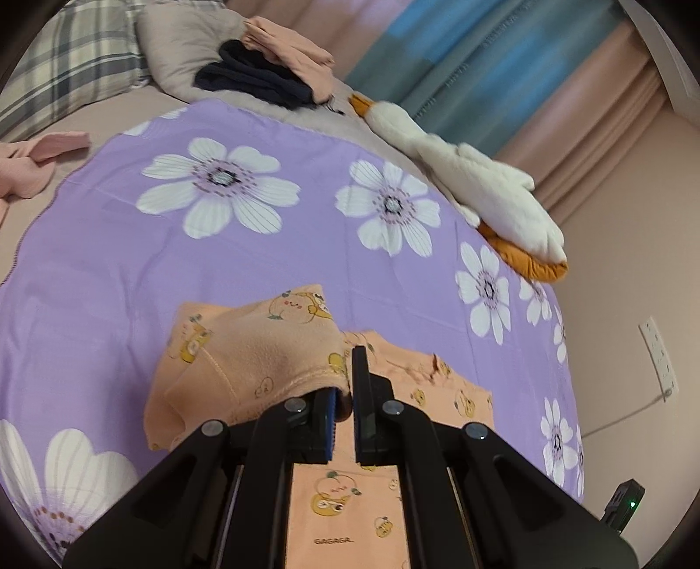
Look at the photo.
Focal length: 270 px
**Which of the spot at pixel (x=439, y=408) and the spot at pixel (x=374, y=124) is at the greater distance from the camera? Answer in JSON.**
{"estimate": "spot at pixel (x=374, y=124)"}

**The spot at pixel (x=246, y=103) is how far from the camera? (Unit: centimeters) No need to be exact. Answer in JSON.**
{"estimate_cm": 43}

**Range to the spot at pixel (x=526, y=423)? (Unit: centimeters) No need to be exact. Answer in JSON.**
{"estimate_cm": 41}

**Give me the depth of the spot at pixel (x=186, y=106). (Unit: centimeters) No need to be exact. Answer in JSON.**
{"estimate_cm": 37}

